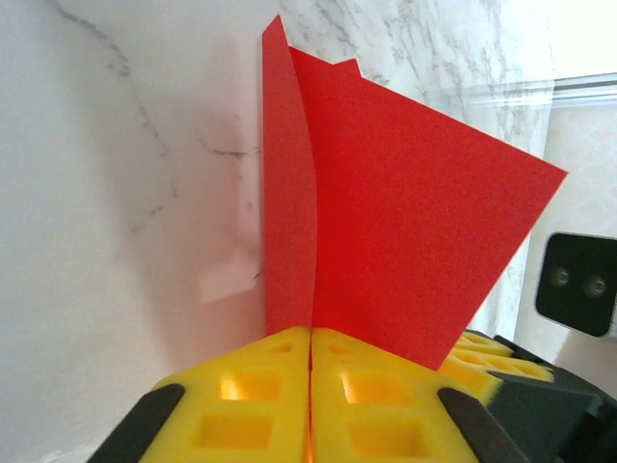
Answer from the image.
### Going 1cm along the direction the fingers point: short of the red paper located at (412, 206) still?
yep

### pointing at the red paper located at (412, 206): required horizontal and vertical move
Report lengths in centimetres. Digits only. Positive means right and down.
(+2.6, -2.9)

